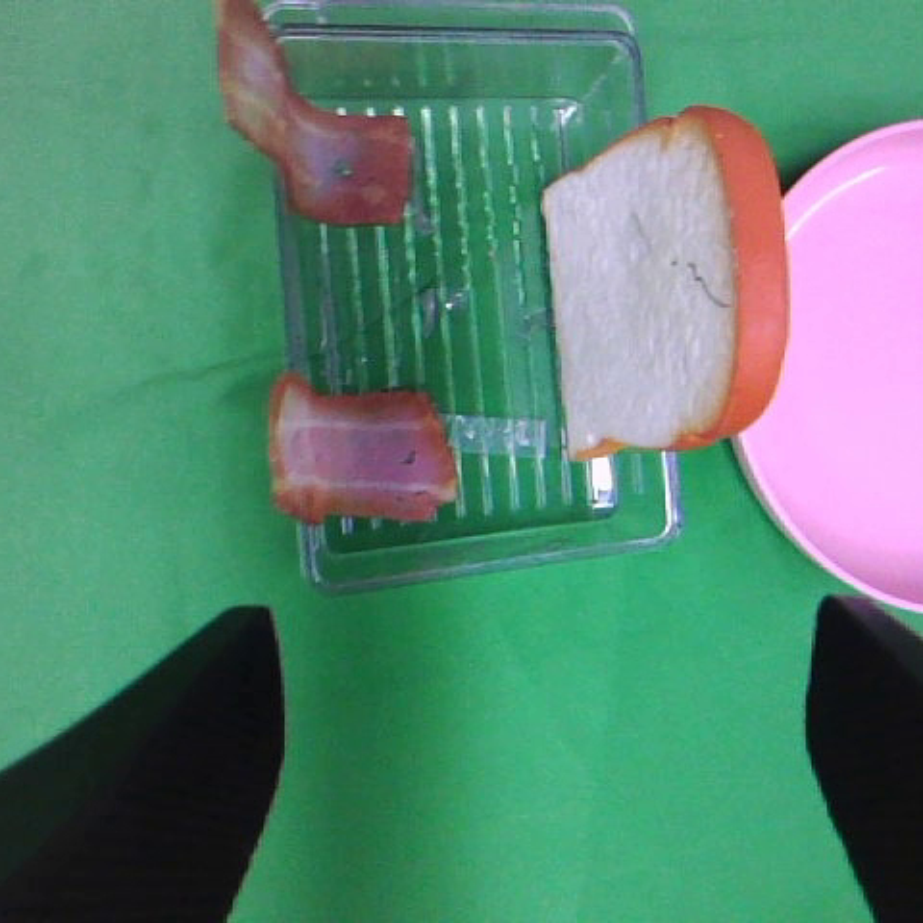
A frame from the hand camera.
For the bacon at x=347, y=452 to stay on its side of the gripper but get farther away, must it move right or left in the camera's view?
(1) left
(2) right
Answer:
1
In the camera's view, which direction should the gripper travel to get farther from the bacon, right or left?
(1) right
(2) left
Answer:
1
